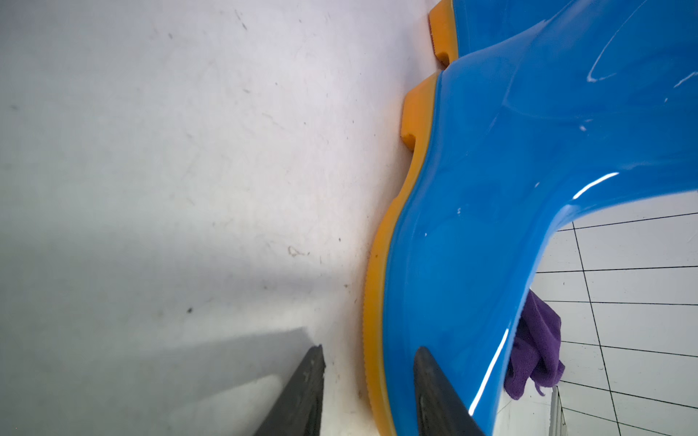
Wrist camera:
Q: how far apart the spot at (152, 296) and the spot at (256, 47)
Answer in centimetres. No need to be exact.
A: 9cm
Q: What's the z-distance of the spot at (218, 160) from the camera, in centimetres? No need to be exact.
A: 8cm
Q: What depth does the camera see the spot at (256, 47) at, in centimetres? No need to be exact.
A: 10cm
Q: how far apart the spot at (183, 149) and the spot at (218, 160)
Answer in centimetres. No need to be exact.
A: 1cm
